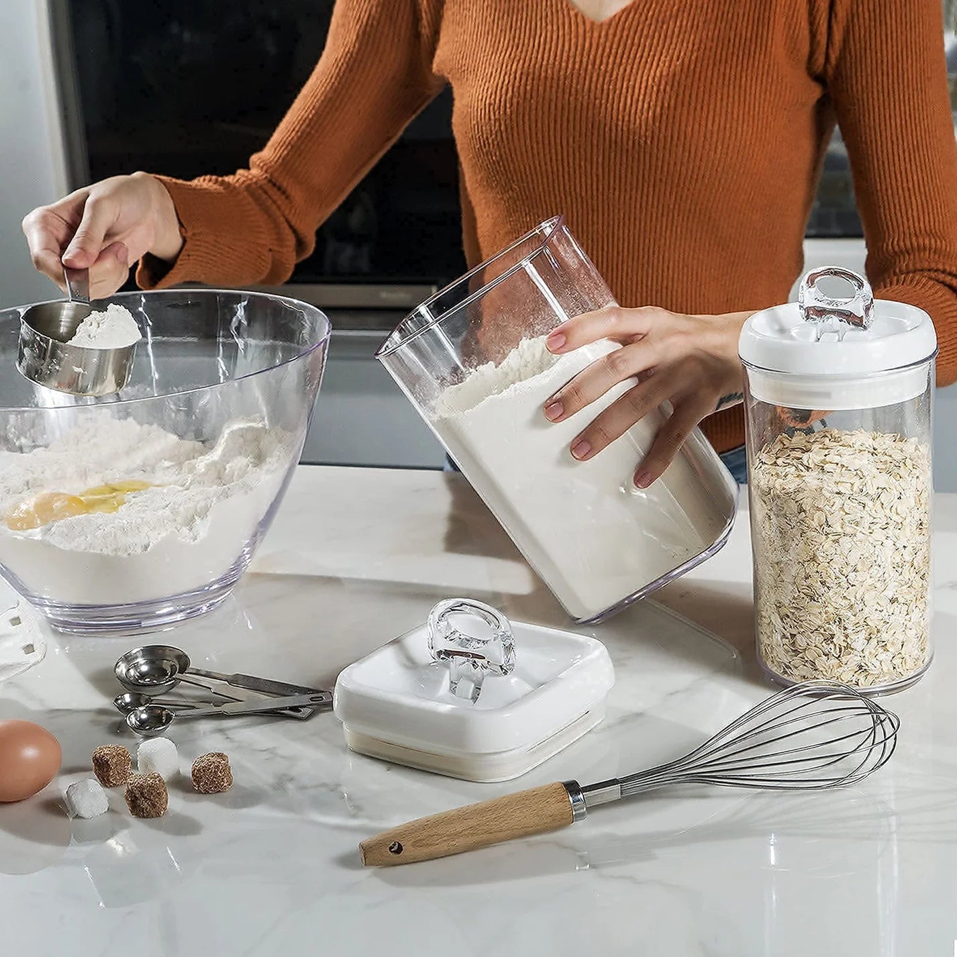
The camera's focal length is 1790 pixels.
real-world larger the wire whisk located at x=727, y=758/the stainless steel measuring spoon set	wire whisk
the white canister lid located at x=837, y=347 max extent (cm)	10.2
the measuring spoon located at x=164, y=716 size along longest axis (cm)	11.4
the square clear storage container physical width (cm)	10.9
longest extent of the square clear storage container (cm)	20.7
